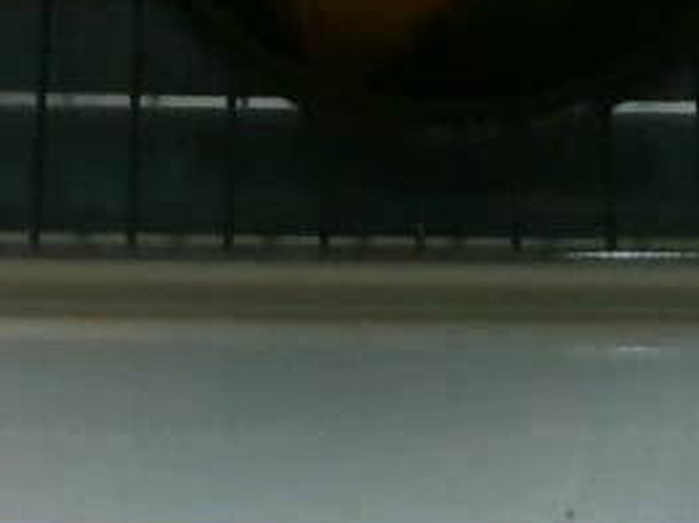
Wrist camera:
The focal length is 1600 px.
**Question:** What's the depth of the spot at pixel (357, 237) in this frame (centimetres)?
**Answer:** The spot at pixel (357, 237) sits about 40.0cm away.

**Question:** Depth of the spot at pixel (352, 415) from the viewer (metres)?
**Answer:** It's about 0.413m away.

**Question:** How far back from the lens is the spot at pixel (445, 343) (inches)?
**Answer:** Estimated at 16.4in.

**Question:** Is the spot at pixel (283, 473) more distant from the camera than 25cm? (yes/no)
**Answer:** yes

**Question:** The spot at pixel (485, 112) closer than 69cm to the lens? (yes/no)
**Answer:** yes

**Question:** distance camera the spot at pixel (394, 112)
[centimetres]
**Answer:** 33.0cm, roughly.

